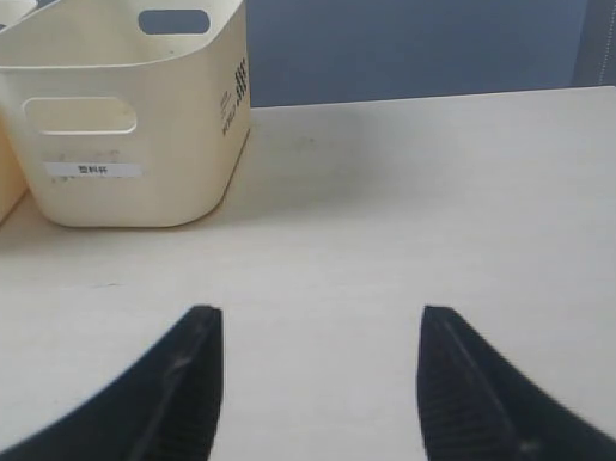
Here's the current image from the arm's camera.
(1) closer to camera: the spot at pixel 414,455 or the spot at pixel 223,238?
Solution: The spot at pixel 414,455
(2) Estimate the distance between the camera and the spot at pixel 17,209. (Unit: inches)
Solution: 20.6 inches
(3) Say which is nearer to the lens: the spot at pixel 156,111 or the spot at pixel 366,164.
Solution: The spot at pixel 156,111
(4) Find the distance between the spot at pixel 313,368 and the camera. (Unit: inches)
Solution: 14.0 inches
(5) Tell me the distance from the camera to the spot at pixel 158,90. (Unit: inches)
Solution: 15.9 inches
